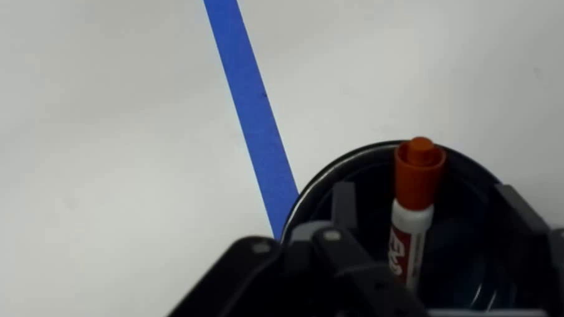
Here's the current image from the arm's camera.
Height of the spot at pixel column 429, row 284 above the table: 0.06 metres
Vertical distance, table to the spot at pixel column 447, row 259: 0.07 metres
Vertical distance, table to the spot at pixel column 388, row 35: 0.00 metres
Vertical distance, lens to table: 0.28 metres
